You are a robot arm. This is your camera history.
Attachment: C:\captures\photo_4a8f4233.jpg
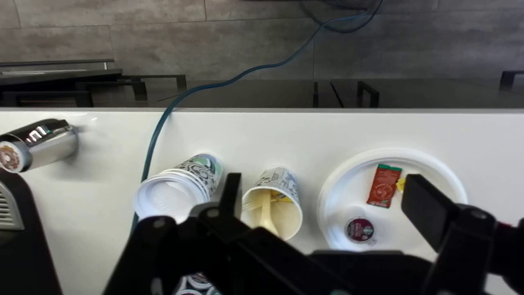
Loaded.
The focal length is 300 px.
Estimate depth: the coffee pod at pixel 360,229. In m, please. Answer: 0.455
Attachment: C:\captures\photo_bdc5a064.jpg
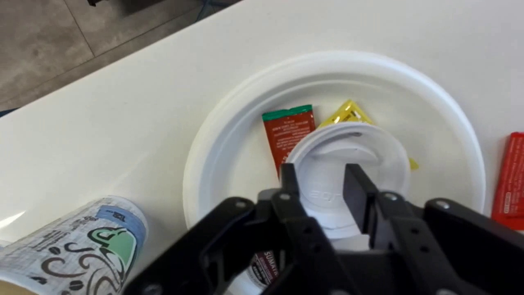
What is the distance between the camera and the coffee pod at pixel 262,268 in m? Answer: 0.209
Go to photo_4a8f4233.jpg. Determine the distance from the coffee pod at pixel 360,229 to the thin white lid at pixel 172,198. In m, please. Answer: 0.280
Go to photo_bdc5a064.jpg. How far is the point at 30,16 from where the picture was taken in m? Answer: 1.075
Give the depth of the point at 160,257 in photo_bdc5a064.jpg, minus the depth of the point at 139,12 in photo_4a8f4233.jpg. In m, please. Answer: -1.277
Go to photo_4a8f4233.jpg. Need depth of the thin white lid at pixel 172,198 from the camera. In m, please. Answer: 0.401
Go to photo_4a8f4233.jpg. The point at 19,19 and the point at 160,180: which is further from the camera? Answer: point at 19,19
